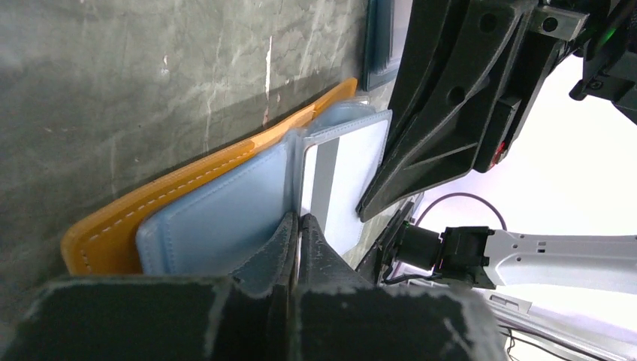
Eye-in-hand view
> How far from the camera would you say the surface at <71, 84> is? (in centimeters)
The surface at <71, 84> sits about 7.0 centimeters away.
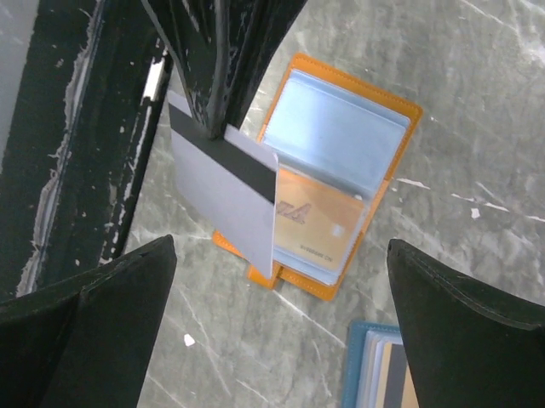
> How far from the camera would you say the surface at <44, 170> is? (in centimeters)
The surface at <44, 170> sits about 31.7 centimeters away.
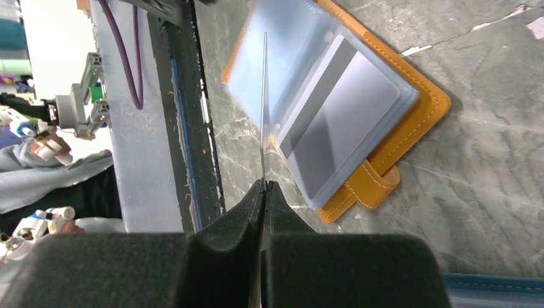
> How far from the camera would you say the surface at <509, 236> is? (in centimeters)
The surface at <509, 236> sits about 11.4 centimeters away.
